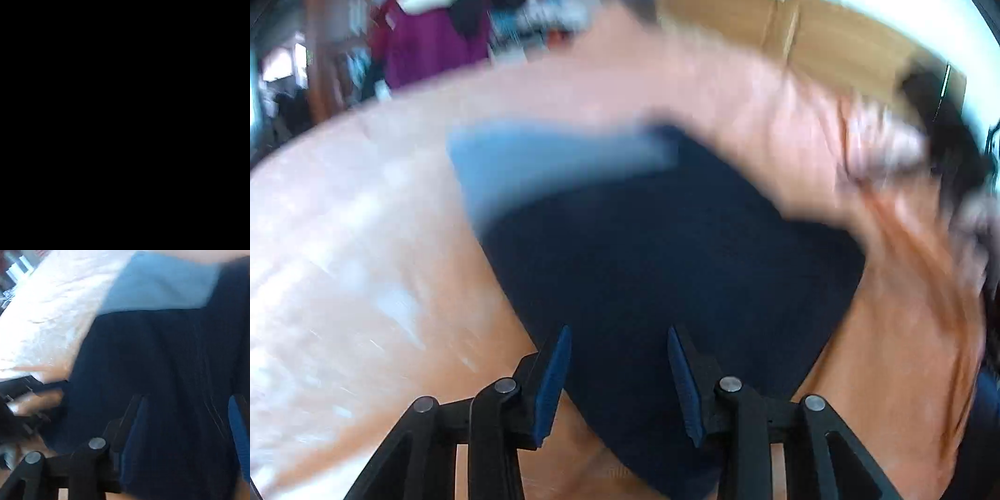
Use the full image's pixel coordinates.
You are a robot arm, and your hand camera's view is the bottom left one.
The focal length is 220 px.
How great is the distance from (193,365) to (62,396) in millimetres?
189

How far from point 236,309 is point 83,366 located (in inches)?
8.67

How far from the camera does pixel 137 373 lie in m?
0.262

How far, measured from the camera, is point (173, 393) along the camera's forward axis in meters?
0.220

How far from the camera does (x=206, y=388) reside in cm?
20.0

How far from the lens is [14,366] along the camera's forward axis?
55.3cm

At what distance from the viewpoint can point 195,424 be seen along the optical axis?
18.9 cm

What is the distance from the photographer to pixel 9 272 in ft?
5.307

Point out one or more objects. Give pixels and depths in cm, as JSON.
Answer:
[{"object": "light blue panel", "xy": [160, 284], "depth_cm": 32.9}]

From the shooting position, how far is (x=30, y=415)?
0.288 metres

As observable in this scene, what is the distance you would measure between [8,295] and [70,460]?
1.931m

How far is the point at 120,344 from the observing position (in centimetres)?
30.2

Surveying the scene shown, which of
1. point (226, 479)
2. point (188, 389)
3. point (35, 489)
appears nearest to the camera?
point (35, 489)

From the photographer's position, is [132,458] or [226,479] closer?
[132,458]

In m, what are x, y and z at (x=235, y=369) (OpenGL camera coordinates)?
(0.103, 0.004, -0.194)

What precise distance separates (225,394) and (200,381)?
30 millimetres

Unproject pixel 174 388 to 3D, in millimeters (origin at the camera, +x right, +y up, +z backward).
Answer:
(49, -14, -222)

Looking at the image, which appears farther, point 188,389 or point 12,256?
point 12,256
